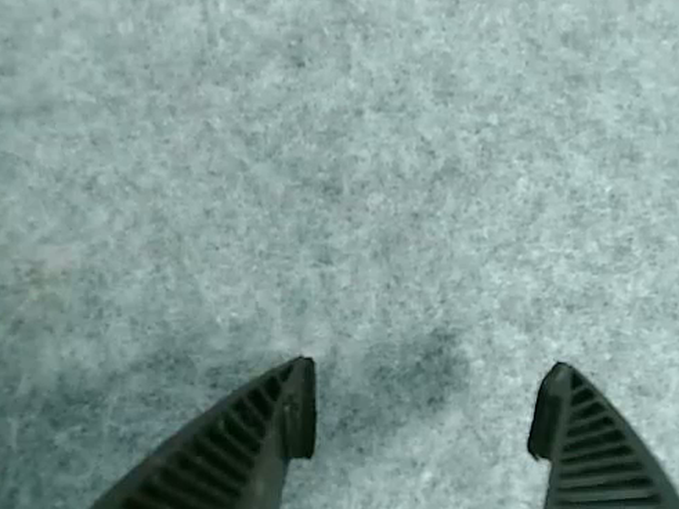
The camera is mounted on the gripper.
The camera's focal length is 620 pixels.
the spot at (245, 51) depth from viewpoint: 157 millimeters
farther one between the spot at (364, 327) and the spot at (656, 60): The spot at (656, 60)
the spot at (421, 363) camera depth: 143 millimeters
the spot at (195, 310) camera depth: 139 millimeters
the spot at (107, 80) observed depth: 149 millimeters
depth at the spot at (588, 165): 163 millimeters
